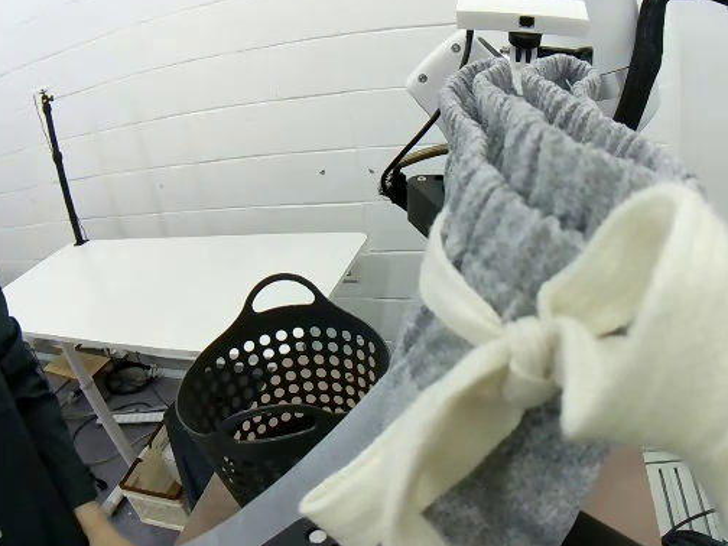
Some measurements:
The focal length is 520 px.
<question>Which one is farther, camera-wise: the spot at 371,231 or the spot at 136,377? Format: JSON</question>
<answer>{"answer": "spot at 136,377"}</answer>
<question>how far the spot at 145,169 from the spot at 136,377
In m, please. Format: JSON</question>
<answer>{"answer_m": 1.00}</answer>
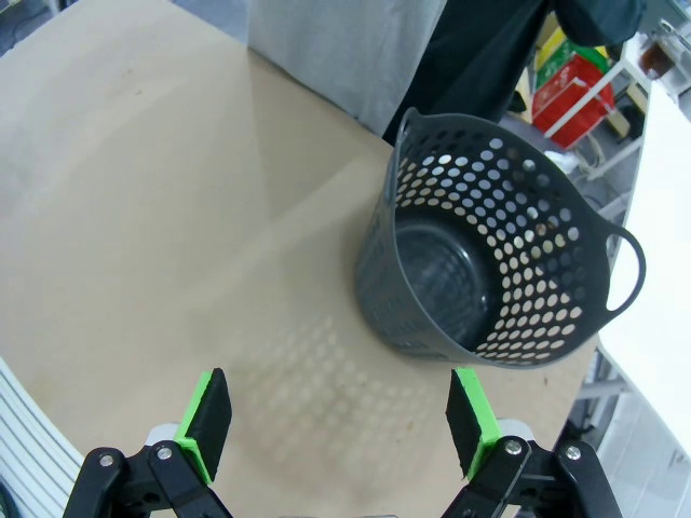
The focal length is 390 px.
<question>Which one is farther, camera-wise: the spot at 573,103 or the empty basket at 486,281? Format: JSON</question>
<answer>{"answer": "spot at 573,103"}</answer>
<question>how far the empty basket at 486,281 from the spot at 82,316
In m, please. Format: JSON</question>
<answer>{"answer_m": 0.54}</answer>
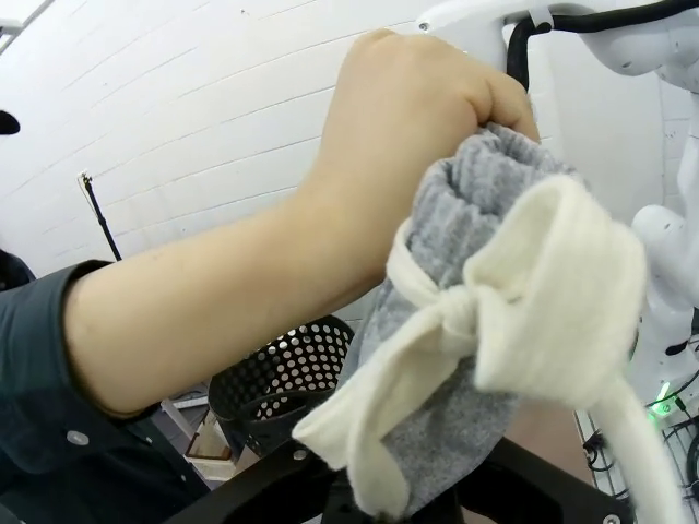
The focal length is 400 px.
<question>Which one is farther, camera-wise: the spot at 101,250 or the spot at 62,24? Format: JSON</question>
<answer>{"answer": "spot at 101,250"}</answer>
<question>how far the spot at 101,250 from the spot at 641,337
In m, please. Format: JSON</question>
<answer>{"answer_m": 2.53}</answer>
